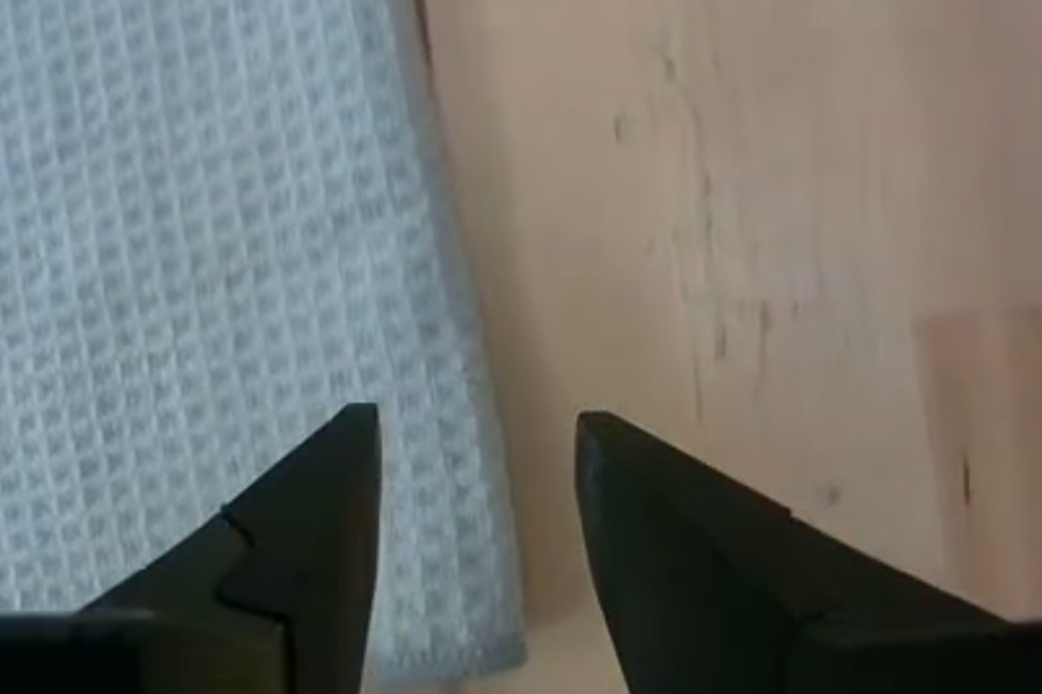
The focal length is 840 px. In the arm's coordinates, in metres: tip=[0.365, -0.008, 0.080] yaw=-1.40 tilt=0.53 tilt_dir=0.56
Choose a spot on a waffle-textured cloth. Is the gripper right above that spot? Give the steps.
Waffle-textured cloth: pixel (126, 235)
Going straight down, the gripper lands at: (525, 434)
Gap right in the image ≈ -0.091 m
Gap up in the image ≈ 0.046 m
Image right, in the arm's axes = (cos(yaw), sin(yaw)) = (cos(-1.40), sin(-1.40)) = (0.170, -0.985)
Image up, in the arm's axes = (-sin(yaw), cos(yaw)) = (0.985, 0.170)
Move = gap right × image right + gap up × image up = -0.091 × (0.170, -0.985) + 0.046 × (0.985, 0.170) = (0.030, 0.097) m
New position = tip + move = (0.365, -0.008) + (0.030, 0.097) = (0.395, 0.089) m
Length of the move = √(0.030² + 0.097²) = 0.102 m
Lined up (within 0.02 m)? 0.102 ≥ 0.02, so no
